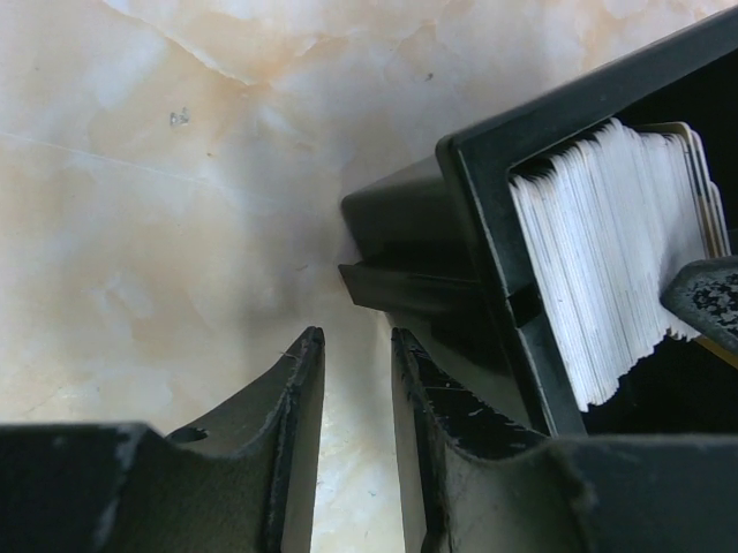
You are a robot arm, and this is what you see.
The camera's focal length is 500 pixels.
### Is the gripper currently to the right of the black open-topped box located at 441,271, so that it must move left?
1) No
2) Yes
1

